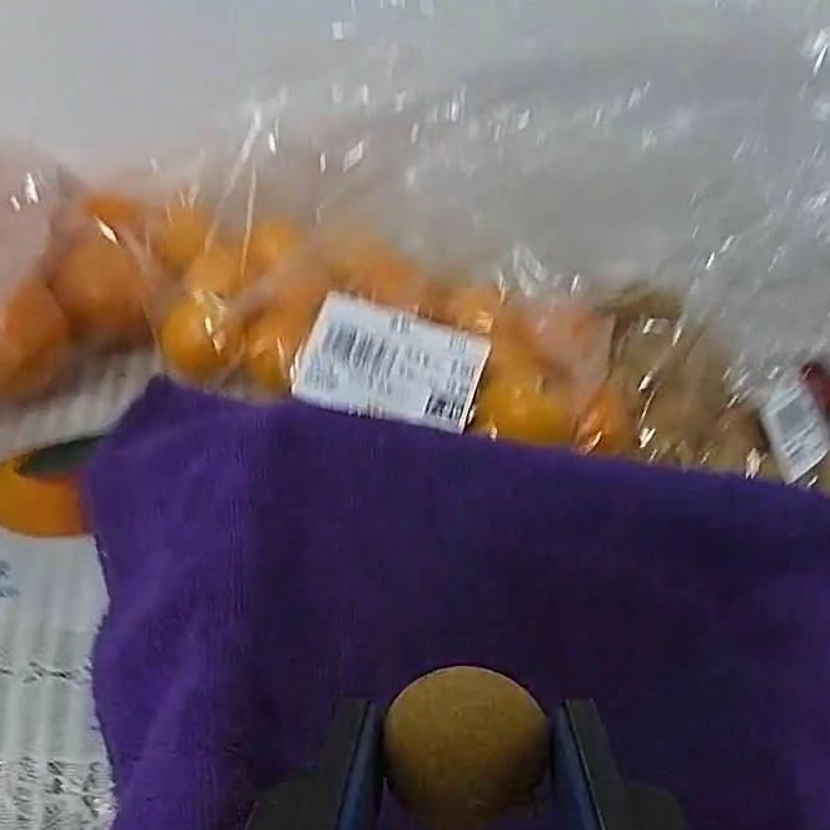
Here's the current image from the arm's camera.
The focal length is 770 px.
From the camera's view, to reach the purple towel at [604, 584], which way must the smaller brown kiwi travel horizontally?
Right

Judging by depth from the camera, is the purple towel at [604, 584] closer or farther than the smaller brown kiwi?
Farther

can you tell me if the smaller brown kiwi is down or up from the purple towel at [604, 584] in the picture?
Down

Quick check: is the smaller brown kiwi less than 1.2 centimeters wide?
Nope

